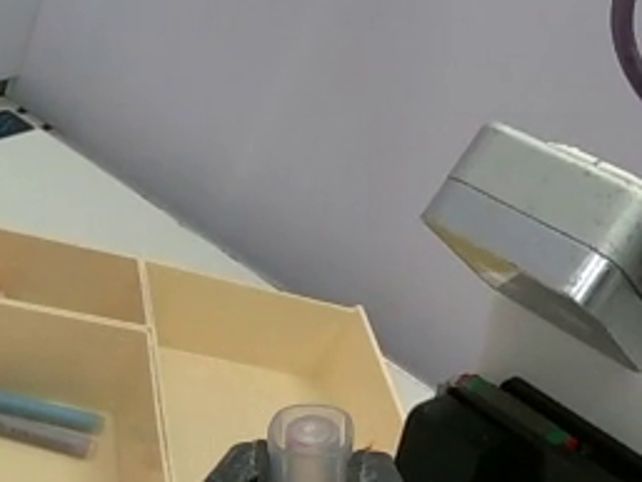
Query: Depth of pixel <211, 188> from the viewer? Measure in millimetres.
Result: About 908 millimetres.
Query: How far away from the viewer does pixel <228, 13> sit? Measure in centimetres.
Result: About 85.6 centimetres.
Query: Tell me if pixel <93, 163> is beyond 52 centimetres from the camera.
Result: Yes.
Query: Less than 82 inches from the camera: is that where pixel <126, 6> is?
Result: Yes.
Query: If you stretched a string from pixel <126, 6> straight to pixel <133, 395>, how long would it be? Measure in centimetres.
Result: About 43.1 centimetres.
